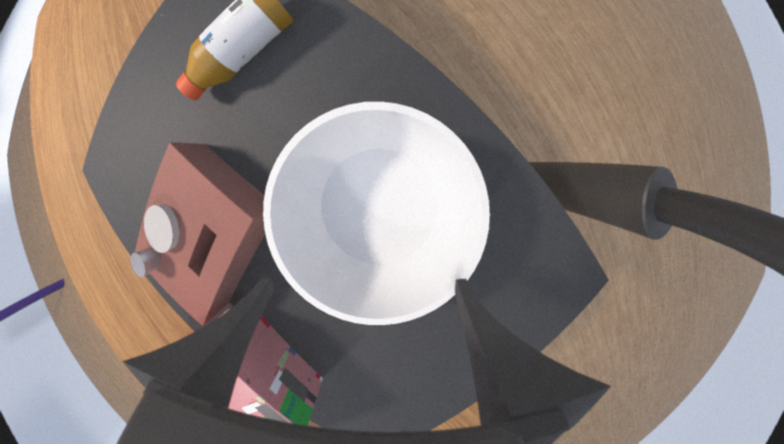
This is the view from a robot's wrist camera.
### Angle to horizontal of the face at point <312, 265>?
73°

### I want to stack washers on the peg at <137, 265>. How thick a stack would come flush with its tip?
2.3 cm

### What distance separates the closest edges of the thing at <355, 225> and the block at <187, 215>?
1.7 cm

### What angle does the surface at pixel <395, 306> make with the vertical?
5°

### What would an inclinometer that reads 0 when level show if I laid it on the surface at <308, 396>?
90°

